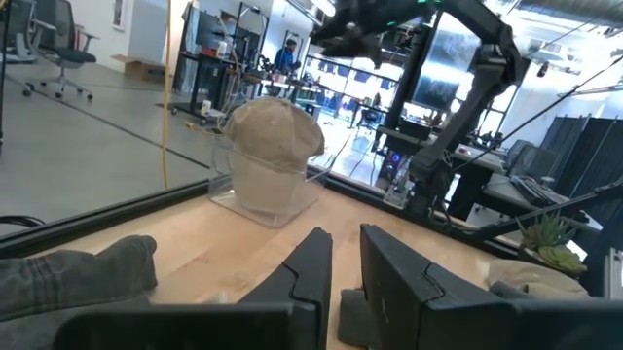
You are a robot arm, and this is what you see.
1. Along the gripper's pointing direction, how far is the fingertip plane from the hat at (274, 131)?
43.7 cm
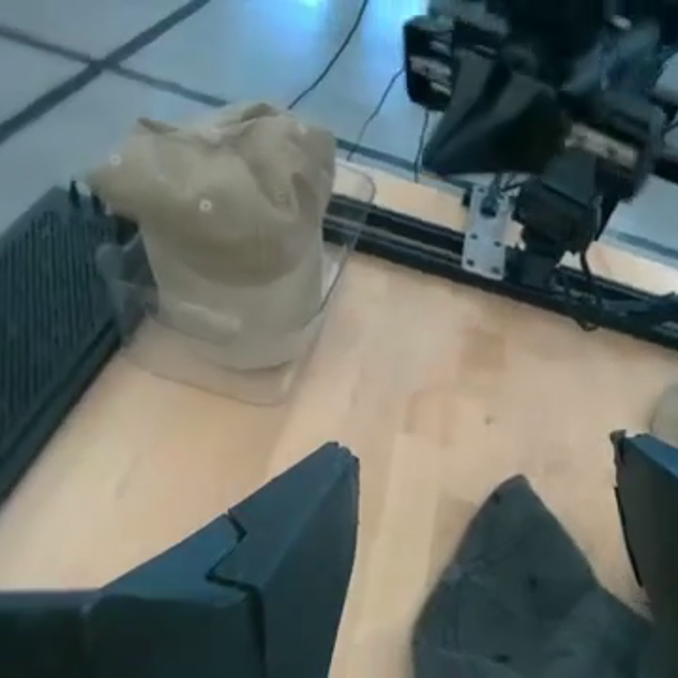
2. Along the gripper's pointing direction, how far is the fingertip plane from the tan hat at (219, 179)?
34.3 cm
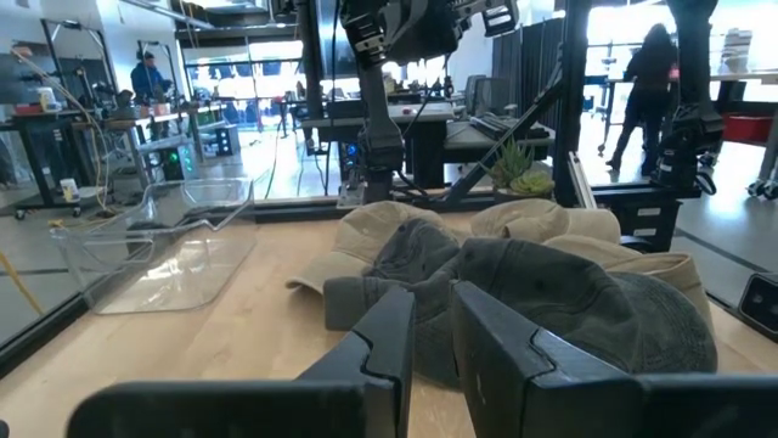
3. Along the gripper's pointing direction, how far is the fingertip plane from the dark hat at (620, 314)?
15.5 cm
